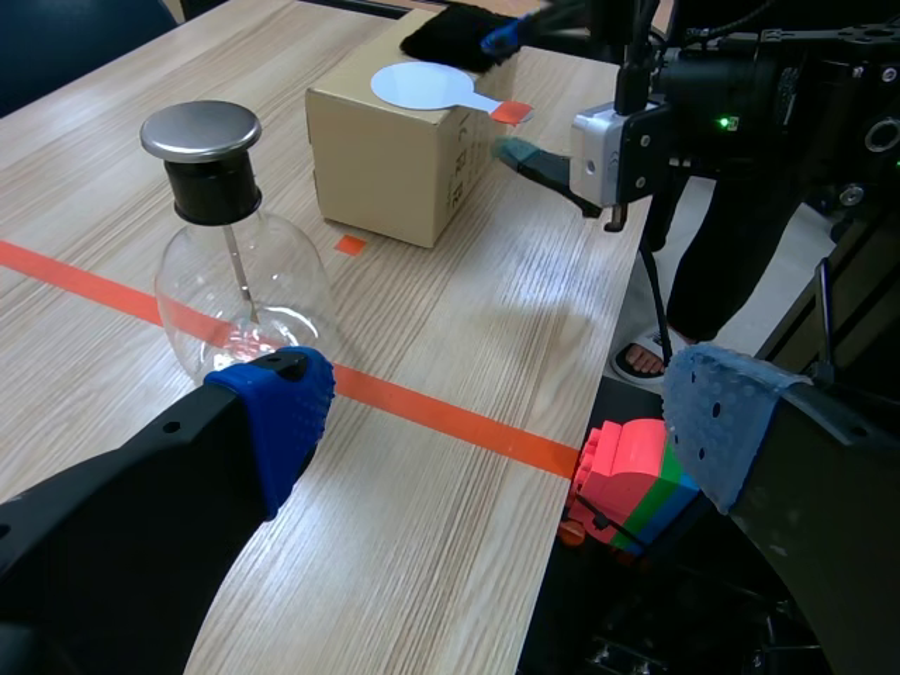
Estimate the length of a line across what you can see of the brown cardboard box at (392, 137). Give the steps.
Actual span ≈ 13.6 cm
Edge pixels: (344, 60), (446, 223)
Span in pixels = √((446 - 344)² + (223 - 60)²) = 192 px
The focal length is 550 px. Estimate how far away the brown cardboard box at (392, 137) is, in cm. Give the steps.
Distance = focal length × actual span / span in pixels = 550 × 13.6 / 192 = 39.0 cm
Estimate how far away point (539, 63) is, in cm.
64.8
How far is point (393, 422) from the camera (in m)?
0.327
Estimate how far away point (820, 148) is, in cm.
24.7
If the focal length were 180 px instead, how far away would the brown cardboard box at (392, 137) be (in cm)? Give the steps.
Distance = focal length × actual span / span in pixels = 180 × 13.6 / 192 = 12.8 cm
